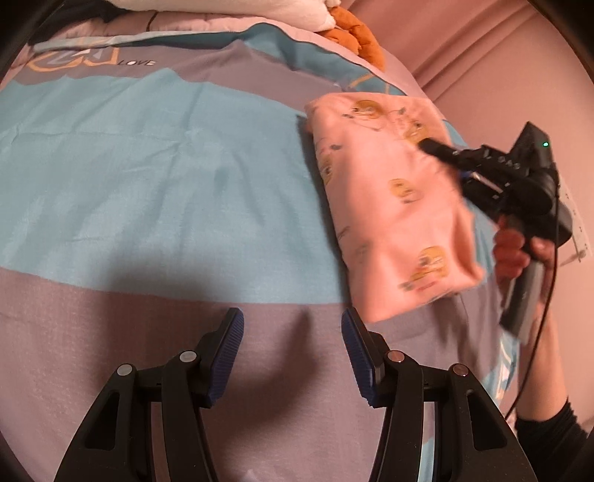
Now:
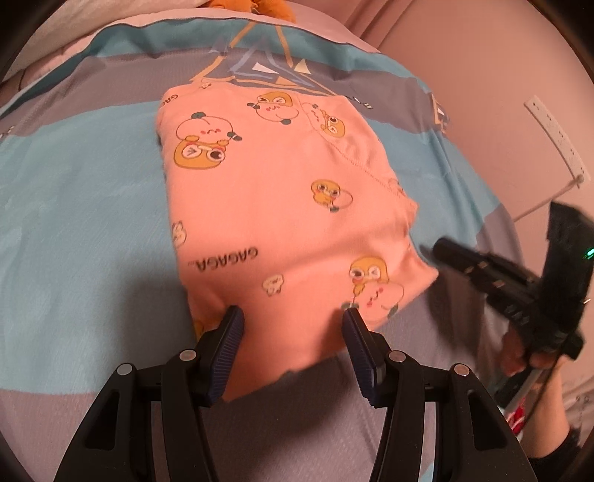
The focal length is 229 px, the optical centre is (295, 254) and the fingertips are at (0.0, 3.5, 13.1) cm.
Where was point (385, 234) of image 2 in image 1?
[448, 231]
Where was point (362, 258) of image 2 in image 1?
[430, 247]
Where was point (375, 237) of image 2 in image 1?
[440, 231]
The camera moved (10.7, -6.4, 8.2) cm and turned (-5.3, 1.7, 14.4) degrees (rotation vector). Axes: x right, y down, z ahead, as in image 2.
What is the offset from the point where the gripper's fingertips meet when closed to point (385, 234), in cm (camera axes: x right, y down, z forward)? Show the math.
In image 1: (448, 231)
Lens distortion: too large to triangulate
Estimated depth ≈ 14.9 cm
Right of the camera ≈ 6.2 cm
Down from the camera ≈ -1.3 cm
From the fingertips = (right, down, depth) − fingertips = (6.2, -1.3, 14.9) − (0.0, 3.5, 13.1) = (6.2, -4.8, 1.8) cm
Between the fingers? no
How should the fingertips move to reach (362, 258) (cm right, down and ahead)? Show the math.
In image 1: (430, 247)
Lens distortion: too large to triangulate
Estimated depth ≈ 13.9 cm
Right of the camera = (x − centre x) × depth / focal length = (362 − 295) × 13.9 / 229 = 4.1 cm
Down from the camera = (y − centre y) × depth / focal length = (258 − 254) × 13.9 / 229 = 0.2 cm
From the fingertips = (right, down, depth) − fingertips = (4.1, 0.2, 13.9) − (0.0, 3.5, 13.1) = (4.1, -3.3, 0.8) cm
Between the fingers? no
